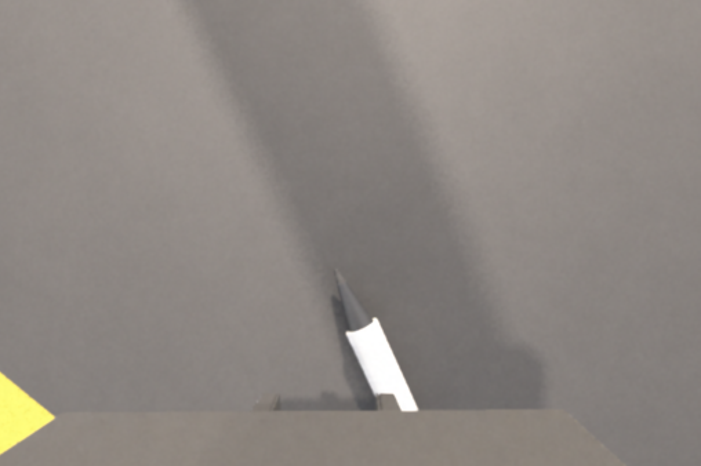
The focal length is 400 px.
For the fingers to line up with the marker, the hand should shift seventeen millimetres to the right.
To be in line with the spot at 247,40, the fingertips should slide thirty-eight millimetres to the left.
The straight-line distance between the gripper tips and the spot at 642,65 is one hundred ninety-eight millimetres.
To center the spot at 282,102 on the tool axis, the gripper moves twenty-three millimetres to the left and one hundred seventeen millimetres up.
The axial distance from the jaws to the marker is forty-one millimetres.
Per the wrist feed, pointing the jaws at the spot at 247,40 needs a move up.
